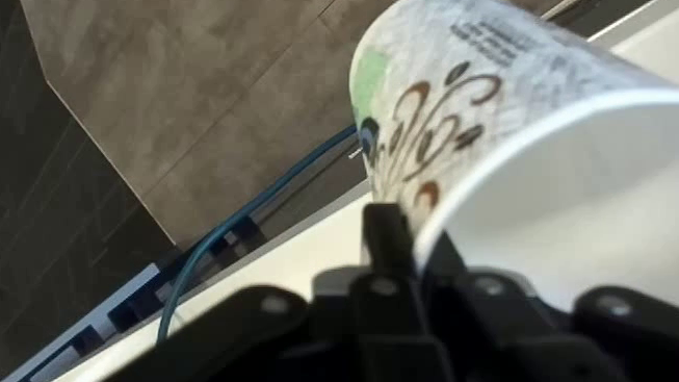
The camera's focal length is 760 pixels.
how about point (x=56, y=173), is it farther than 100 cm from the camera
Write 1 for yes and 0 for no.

1

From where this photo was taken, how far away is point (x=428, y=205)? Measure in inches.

Estimated at 5.8 in.

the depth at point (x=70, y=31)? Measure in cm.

Around 206.3 cm.

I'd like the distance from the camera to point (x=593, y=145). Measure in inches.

Point (x=593, y=145) sits about 8.1 in away.

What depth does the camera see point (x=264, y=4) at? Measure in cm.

Approximately 155.6 cm.

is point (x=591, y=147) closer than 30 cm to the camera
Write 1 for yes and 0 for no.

1

